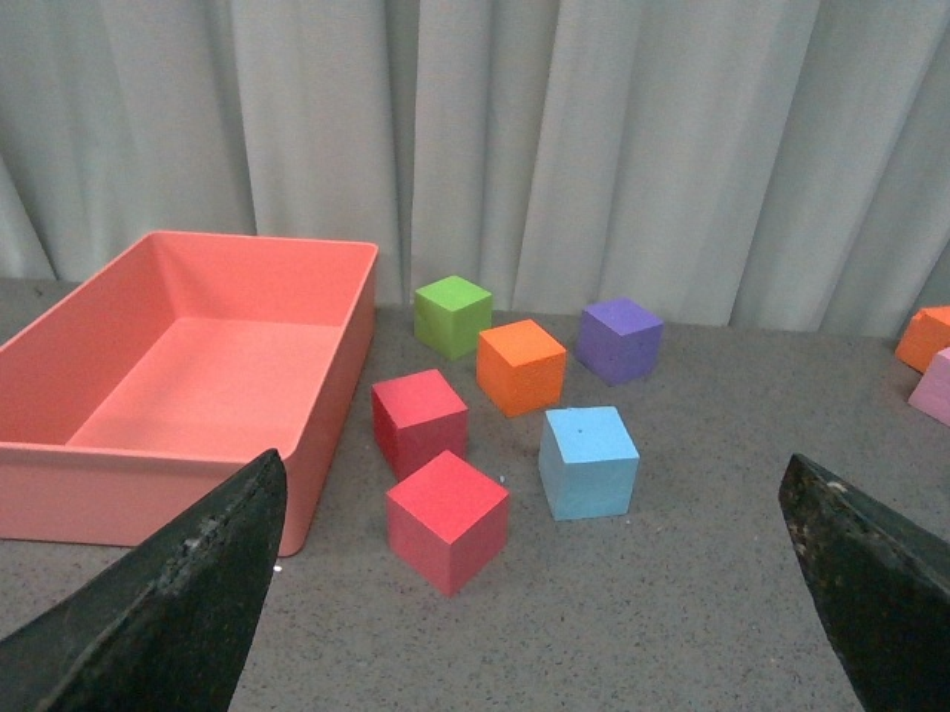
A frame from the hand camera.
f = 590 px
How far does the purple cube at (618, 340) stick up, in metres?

roughly 0.062 m

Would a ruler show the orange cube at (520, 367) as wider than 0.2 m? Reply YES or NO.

NO

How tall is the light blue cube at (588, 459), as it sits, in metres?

roughly 0.061 m

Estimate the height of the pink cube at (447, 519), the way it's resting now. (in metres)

roughly 0.057 m

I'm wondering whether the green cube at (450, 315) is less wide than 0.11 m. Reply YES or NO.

YES

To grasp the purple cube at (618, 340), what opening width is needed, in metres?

roughly 0.081 m

